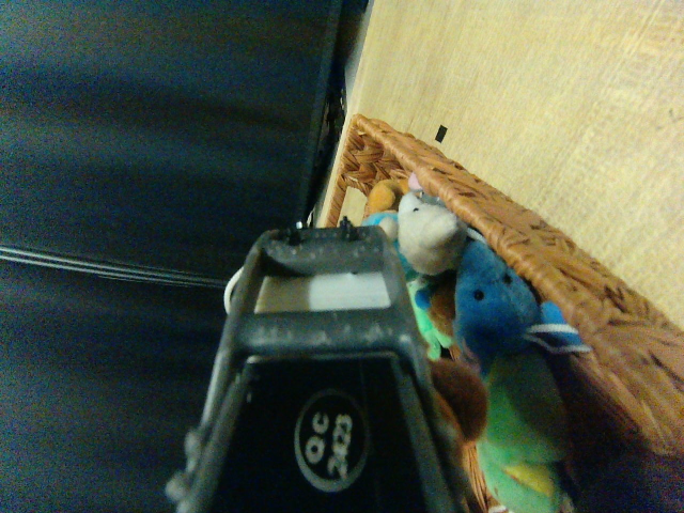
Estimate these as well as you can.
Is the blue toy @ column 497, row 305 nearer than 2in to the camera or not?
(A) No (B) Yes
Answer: A
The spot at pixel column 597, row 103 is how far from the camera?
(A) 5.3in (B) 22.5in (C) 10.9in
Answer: A
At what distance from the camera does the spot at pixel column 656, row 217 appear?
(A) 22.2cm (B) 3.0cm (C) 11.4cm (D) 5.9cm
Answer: C
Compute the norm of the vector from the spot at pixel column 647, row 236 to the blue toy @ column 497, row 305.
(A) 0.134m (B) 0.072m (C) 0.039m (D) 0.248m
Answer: B
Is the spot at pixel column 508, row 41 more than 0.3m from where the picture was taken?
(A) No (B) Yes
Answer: A
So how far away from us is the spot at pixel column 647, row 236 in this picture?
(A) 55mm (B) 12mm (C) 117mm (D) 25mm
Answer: C
